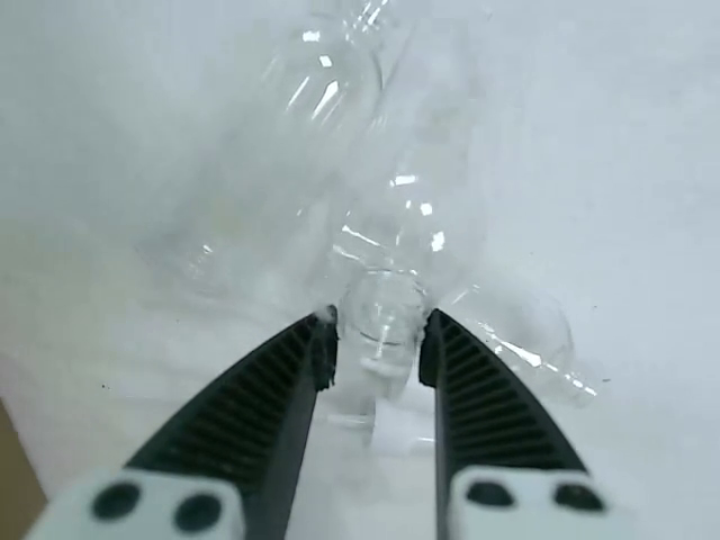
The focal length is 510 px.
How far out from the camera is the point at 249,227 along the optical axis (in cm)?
20.5

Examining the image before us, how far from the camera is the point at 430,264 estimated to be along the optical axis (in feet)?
0.665

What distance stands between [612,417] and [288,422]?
169mm

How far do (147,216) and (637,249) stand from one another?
0.650 feet

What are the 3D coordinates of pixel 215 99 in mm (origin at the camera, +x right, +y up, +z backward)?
(-60, 66, -197)

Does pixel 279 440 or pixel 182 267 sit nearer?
pixel 279 440

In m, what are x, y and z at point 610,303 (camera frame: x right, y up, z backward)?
(0.099, -0.013, -0.210)

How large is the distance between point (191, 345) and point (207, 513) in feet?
0.490

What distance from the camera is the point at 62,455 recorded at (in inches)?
8.72

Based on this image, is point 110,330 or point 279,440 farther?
point 110,330

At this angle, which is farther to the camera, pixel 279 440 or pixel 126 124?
pixel 126 124

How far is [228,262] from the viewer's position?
20.8 cm

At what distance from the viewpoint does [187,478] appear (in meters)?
0.076

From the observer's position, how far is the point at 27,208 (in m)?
0.205

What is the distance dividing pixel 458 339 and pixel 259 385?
49mm

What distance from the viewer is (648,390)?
0.215 metres

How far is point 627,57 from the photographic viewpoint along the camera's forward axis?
7.67 inches

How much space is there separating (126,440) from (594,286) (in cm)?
20.9

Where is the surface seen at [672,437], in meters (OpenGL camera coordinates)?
(0.130, -0.072, -0.219)

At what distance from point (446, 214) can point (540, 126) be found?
1.98 inches

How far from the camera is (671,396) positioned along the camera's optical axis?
0.708 feet
